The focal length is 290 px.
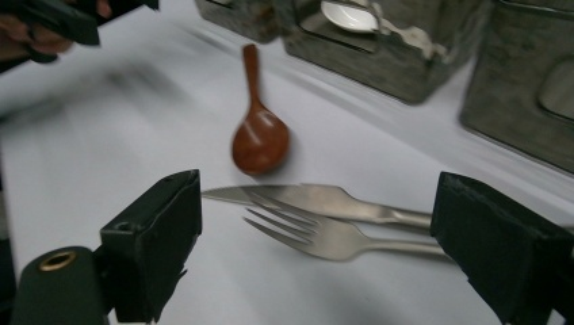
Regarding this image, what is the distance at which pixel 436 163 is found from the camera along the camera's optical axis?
17.4cm

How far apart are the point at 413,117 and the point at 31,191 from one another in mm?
309

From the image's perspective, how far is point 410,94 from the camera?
0.20m

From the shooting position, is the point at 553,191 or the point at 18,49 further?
the point at 18,49

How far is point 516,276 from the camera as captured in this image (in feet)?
0.20

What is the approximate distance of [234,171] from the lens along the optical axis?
0.21 meters

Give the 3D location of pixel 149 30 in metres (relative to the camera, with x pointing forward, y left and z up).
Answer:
(0.408, 0.191, 0.186)

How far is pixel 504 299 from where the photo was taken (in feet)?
0.21

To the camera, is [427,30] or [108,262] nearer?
[108,262]

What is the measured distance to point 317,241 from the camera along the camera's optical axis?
0.520 ft

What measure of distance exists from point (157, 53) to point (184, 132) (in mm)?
169

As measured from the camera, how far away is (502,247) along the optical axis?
65mm

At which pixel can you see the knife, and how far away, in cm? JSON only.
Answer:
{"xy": [318, 201], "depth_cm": 17.3}

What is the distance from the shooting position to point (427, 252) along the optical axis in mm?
141

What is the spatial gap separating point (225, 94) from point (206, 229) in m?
0.14

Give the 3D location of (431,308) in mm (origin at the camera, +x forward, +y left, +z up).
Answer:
(129, -64, -64)

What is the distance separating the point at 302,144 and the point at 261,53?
139mm

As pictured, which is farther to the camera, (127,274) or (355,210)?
(355,210)
